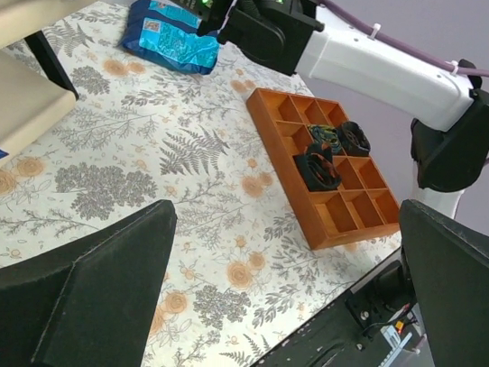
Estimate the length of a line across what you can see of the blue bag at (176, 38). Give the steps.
True size ≈ 17.3 cm
Edges: (127, 24), (217, 51)
Apparent size = sqrt((217 - 127)^2 + (51 - 24)^2) = 94 px
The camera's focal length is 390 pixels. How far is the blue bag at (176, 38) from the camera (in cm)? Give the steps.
Distance = focal length * true size / apparent size = 390 * 17.3 / 94 = 71.8 cm
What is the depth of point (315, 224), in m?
0.68
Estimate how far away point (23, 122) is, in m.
0.48
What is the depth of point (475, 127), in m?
0.39
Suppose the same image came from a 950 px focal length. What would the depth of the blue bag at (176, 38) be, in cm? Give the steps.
Distance = focal length * true size / apparent size = 950 * 17.3 / 94 = 174.8 cm
